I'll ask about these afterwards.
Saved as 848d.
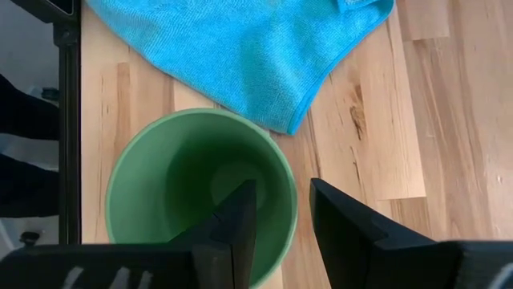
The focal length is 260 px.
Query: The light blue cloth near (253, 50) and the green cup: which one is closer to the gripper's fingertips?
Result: the green cup
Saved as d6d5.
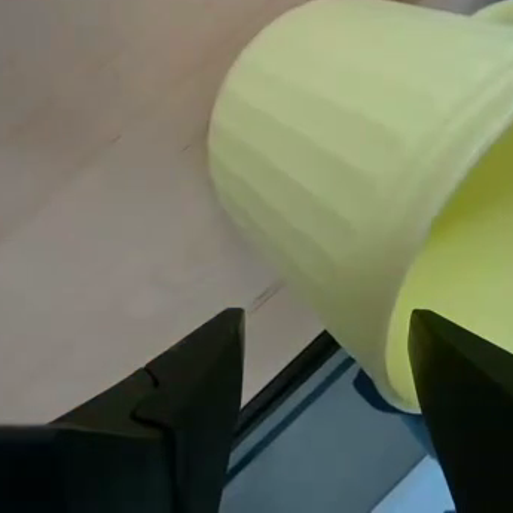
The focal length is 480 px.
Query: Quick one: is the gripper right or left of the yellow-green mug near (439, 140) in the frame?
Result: left
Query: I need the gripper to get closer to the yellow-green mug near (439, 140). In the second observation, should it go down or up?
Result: up
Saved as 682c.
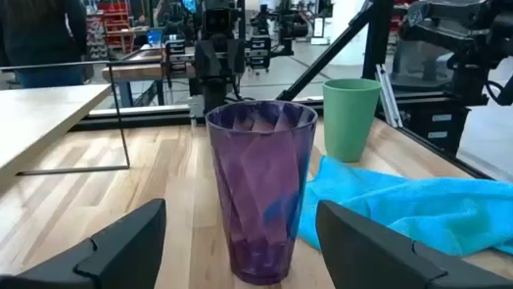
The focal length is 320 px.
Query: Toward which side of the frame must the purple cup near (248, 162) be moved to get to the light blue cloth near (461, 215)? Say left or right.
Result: right
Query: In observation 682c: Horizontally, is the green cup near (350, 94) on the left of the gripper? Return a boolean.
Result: false
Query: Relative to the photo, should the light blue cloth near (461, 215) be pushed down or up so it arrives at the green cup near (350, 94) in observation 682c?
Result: up
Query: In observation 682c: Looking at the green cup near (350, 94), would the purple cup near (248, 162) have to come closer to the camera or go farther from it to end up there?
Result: farther
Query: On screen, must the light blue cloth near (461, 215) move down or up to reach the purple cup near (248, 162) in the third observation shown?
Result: up
